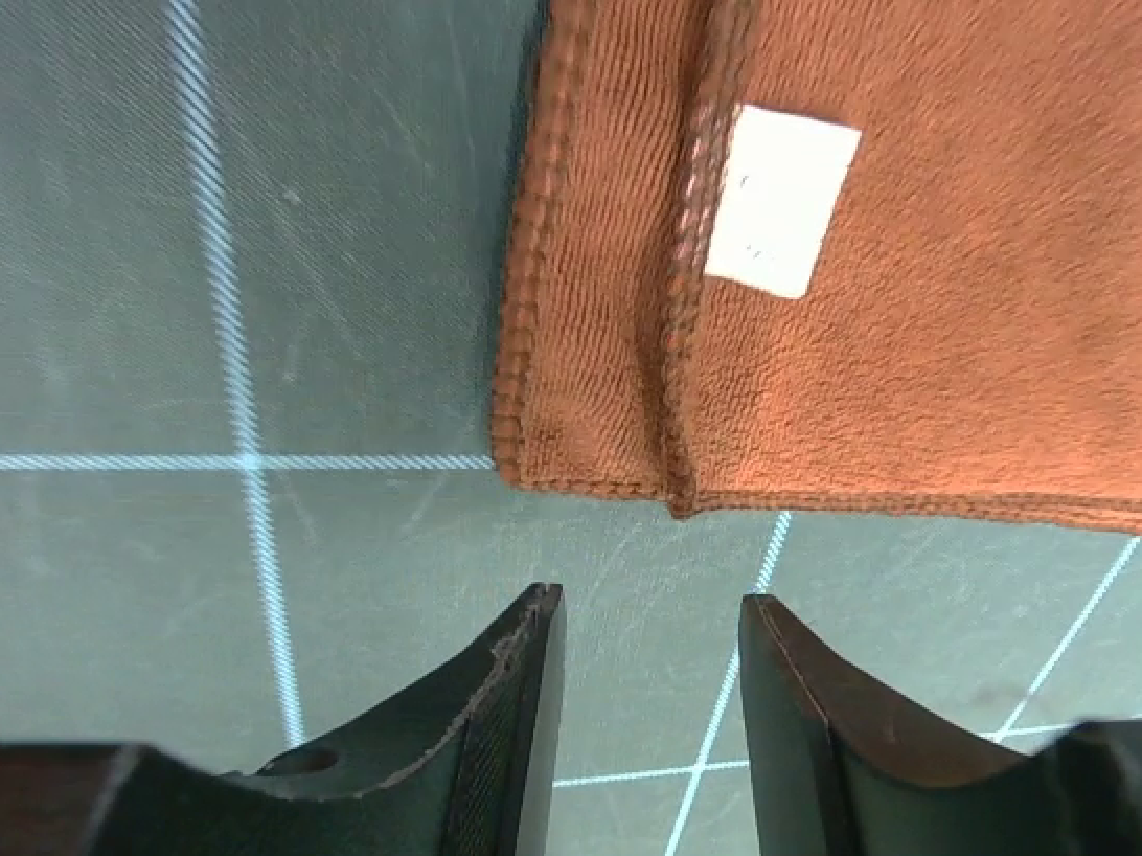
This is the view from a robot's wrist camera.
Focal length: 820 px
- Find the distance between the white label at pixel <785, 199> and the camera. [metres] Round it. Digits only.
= 0.12
